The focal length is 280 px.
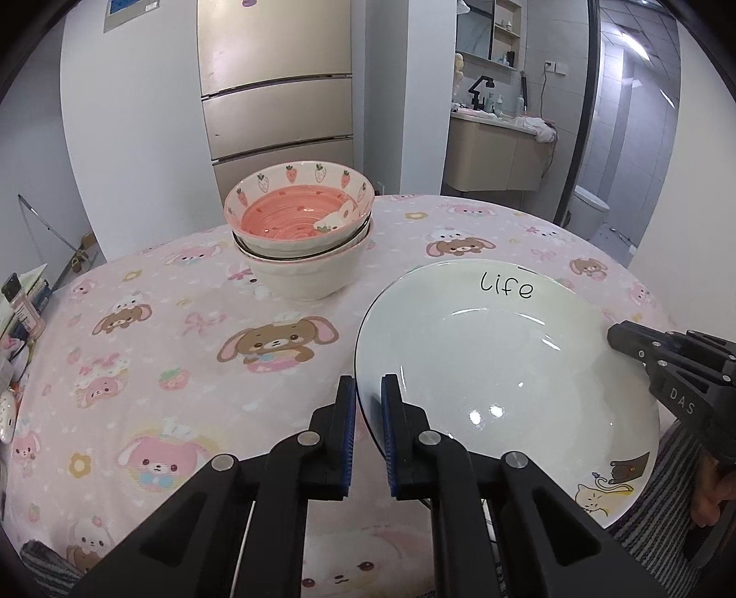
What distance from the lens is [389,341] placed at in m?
0.17

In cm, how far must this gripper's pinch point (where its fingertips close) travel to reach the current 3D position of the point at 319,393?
6.7

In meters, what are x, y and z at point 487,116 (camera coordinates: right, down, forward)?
(0.603, -0.982, 1.084)

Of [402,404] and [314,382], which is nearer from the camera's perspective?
[402,404]

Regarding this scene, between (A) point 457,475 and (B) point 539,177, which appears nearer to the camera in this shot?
(A) point 457,475

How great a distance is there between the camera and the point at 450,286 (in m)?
0.21

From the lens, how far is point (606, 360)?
0.16 m

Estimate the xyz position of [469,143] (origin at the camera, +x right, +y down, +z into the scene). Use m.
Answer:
(0.502, -0.821, 1.151)

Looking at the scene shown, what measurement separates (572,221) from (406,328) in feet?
7.86

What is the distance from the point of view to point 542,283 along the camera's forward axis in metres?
0.20

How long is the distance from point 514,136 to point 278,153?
1.23 m

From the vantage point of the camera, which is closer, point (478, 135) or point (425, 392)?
point (425, 392)

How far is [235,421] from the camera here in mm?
164

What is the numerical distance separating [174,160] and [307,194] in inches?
54.63

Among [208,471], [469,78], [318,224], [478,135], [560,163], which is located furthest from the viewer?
[560,163]

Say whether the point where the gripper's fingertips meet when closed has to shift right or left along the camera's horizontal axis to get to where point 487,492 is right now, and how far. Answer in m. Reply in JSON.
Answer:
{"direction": "right", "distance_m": 0.034}

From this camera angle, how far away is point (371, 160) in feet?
4.56

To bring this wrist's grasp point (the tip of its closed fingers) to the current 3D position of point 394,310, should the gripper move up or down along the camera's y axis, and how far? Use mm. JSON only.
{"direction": "up", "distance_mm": 35}

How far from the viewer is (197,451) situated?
14.5 cm

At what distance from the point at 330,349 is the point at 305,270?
6.2 cm

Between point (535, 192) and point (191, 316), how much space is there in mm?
2179

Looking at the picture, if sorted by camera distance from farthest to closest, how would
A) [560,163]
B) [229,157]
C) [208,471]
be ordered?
[560,163] → [229,157] → [208,471]

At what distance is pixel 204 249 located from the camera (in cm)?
32.5

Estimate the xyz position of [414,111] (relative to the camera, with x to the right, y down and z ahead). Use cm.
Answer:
(19.6, -84.2, 96.6)

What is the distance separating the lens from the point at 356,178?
0.760 feet

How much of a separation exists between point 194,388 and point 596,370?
30.7 cm

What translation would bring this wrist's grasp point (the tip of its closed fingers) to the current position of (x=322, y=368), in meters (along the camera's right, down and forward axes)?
(-0.032, 0.007, 0.069)
